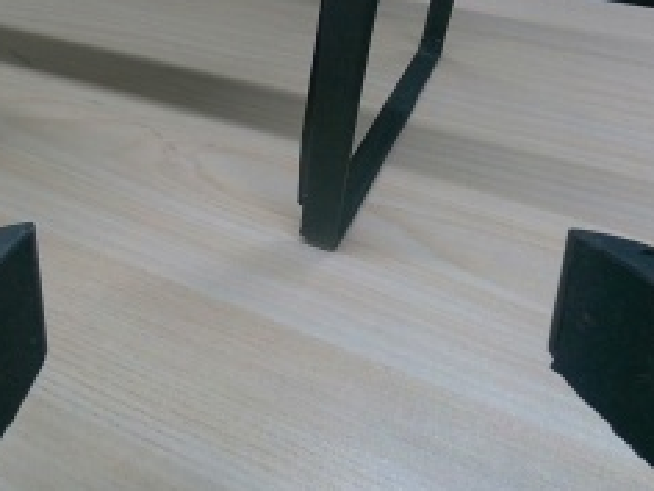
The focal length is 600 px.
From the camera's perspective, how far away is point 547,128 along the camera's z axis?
192 mm

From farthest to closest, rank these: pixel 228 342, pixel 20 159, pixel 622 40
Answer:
pixel 622 40
pixel 20 159
pixel 228 342

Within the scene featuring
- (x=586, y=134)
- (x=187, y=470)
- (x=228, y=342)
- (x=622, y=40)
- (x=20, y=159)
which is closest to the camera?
(x=187, y=470)

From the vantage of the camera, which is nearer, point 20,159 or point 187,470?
point 187,470

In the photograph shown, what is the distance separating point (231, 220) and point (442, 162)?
2.52 inches

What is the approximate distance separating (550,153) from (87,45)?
0.161 m

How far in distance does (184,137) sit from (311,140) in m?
0.061

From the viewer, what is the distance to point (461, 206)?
0.497ft

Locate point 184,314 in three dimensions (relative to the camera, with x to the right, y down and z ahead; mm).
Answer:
(-27, 13, 110)

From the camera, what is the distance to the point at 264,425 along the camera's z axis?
9.4 cm

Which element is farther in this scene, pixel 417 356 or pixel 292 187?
pixel 292 187

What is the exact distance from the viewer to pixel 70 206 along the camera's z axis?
132mm

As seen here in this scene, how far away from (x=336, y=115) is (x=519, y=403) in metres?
0.058

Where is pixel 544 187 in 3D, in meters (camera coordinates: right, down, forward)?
(0.055, -0.015, 0.163)

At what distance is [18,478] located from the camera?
0.081m

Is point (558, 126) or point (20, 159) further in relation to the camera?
point (558, 126)

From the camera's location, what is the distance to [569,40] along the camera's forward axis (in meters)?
0.266

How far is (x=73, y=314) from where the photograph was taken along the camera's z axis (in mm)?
106

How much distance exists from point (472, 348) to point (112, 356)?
0.064 meters

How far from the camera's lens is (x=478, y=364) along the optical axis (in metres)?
0.111

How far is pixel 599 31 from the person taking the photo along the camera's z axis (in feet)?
0.919

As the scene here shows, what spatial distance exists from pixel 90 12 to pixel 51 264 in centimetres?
16.7

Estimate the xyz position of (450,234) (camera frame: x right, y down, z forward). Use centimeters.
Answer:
(2.7, -0.3, 14.1)
